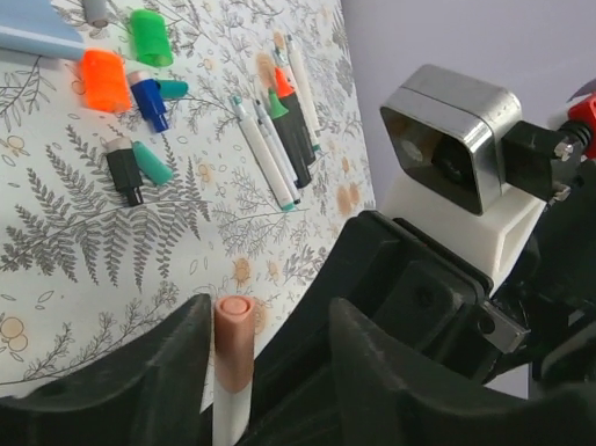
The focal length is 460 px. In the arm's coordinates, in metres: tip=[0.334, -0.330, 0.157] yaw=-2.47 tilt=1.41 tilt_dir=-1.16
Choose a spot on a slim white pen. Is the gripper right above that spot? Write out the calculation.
Slim white pen: pixel (274, 174)
Going straight down, the gripper lands at: (33, 346)
Gap right in the image ≈ 0.175 m
Gap up in the image ≈ 0.182 m
Image right, in the arm's axes = (cos(yaw), sin(yaw)) = (cos(-2.47), sin(-2.47)) = (-0.783, -0.622)
Image up, in the arm's axes = (-sin(yaw), cos(yaw)) = (0.622, -0.783)
Move = gap right × image right + gap up × image up = 0.175 × (-0.783, -0.622) + 0.182 × (0.622, -0.783) = (-0.024, -0.251) m
Goal = tip + move = (0.334, -0.330) + (-0.024, -0.251) = (0.310, -0.581) m
Distance to move = √((-0.024)² + (-0.251)²) = 0.252 m
Lined up (within 0.02 m)? 0.252 ≥ 0.02, so no
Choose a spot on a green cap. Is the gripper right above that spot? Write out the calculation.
Green cap: pixel (147, 23)
Going straight down, the gripper lands at: (33, 346)
Gap right in the image ≈ 0.016 m
Gap up in the image ≈ 0.212 m
Image right, in the arm's axes = (cos(yaw), sin(yaw)) = (cos(-2.47), sin(-2.47)) = (-0.783, -0.622)
Image up, in the arm's axes = (-sin(yaw), cos(yaw)) = (0.622, -0.783)
Move = gap right × image right + gap up × image up = 0.016 × (-0.783, -0.622) + 0.212 × (0.622, -0.783) = (0.119, -0.176) m
Goal = tip + move = (0.334, -0.330) + (0.119, -0.176) = (0.453, -0.506) m
Distance to move = √(0.119² + (-0.176)²) = 0.212 m
Lined up (within 0.02 m)? 0.212 ≥ 0.02, so no
